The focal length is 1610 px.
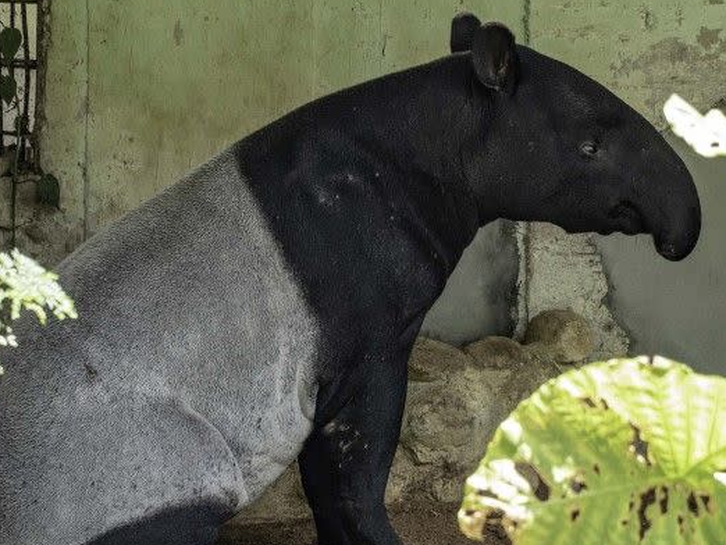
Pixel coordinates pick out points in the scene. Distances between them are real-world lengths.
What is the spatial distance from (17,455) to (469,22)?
1.89 m

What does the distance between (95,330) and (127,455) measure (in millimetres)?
344

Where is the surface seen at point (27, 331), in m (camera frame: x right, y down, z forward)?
(-0.88, 0.16, 4.24)

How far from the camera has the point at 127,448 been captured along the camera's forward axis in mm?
4088

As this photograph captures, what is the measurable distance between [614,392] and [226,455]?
6.57 feet

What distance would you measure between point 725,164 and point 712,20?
55cm

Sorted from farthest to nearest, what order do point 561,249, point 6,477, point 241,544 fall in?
1. point 561,249
2. point 241,544
3. point 6,477

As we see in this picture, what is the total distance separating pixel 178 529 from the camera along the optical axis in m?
4.17

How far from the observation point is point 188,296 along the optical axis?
14.1 ft

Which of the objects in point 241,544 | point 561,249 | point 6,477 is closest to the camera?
point 6,477

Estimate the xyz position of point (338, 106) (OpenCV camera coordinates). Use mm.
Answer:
(-69, -474, 4592)

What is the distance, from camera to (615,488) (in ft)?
8.05

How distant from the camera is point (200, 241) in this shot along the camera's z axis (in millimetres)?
4396

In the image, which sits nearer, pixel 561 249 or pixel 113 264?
pixel 113 264

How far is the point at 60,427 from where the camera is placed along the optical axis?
406cm

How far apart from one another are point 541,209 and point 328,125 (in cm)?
67

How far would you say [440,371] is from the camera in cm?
565

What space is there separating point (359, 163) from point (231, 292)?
0.54 meters

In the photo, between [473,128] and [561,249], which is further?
[561,249]

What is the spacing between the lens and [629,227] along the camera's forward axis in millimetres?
4696

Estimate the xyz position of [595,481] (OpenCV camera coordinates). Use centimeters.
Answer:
(36, 32, 246)

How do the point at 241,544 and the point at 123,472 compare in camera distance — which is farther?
the point at 241,544

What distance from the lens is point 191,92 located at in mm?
5910
